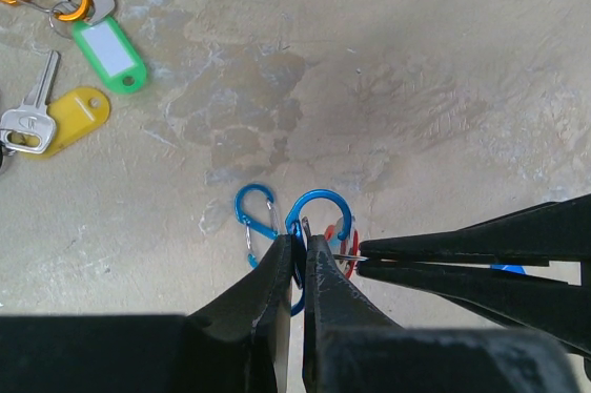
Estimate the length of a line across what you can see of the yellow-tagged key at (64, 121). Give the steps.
True size ~ 2.2 cm
Opposite edges: (52, 102), (76, 140)
Size in the image = sqrt((76 - 52)**2 + (140 - 102)**2) = 45 px
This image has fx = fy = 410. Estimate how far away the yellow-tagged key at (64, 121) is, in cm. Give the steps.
Depth = focal length * true size / size in the image = 410 * 2.2 / 45 = 20.0 cm
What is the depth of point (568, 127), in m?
0.30
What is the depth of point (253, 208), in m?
0.23
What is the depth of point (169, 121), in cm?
22.3
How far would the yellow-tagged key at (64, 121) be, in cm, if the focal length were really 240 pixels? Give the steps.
Depth = focal length * true size / size in the image = 240 * 2.2 / 45 = 11.7 cm
